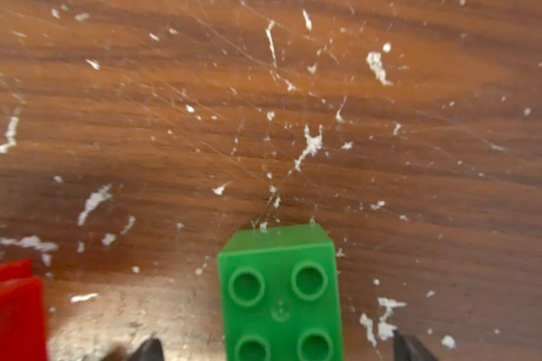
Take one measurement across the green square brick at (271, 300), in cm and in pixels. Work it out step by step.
Physical size ≈ 3.0 cm
Edges: (222, 305), (339, 295)
Apparent size = sqrt((339 - 222)^2 + (305 - 295)^2) = 117 px
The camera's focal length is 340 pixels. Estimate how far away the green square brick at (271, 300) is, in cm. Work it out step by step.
Depth = focal length * physical size / apparent size = 340 * 3.0 / 117 = 8.7 cm
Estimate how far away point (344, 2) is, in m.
0.129
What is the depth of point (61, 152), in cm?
13.1
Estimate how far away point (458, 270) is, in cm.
12.5
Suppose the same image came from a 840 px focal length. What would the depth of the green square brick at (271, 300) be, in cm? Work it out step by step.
Depth = focal length * physical size / apparent size = 840 * 3.0 / 117 = 21.5 cm
